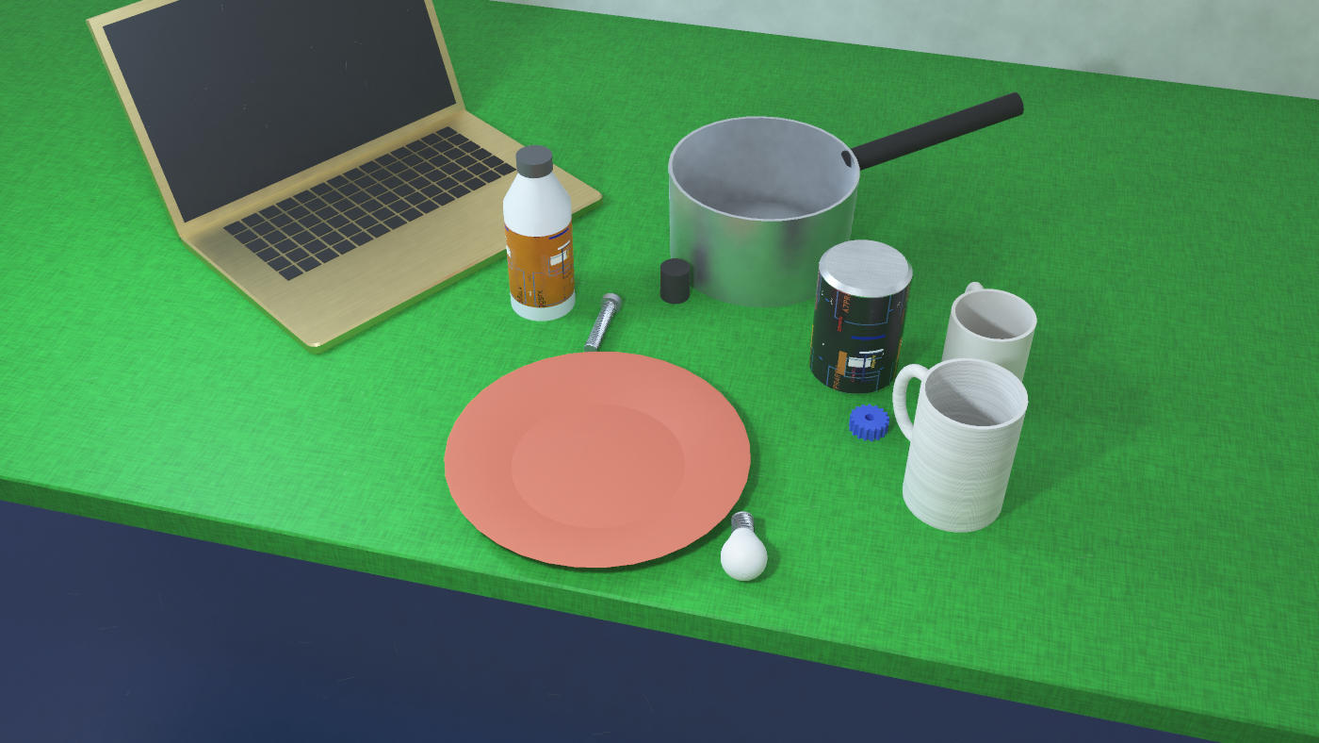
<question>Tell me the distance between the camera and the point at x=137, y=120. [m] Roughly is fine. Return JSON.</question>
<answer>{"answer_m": 1.2}</answer>
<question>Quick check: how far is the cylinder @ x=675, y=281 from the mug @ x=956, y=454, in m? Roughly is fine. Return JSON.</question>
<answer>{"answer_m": 0.3}</answer>
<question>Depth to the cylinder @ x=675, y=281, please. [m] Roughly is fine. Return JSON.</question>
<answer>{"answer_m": 1.2}</answer>
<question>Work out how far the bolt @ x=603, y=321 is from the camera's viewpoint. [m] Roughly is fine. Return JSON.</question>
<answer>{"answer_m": 1.2}</answer>
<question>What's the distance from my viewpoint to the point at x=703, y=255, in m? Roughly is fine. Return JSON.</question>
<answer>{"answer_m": 1.2}</answer>
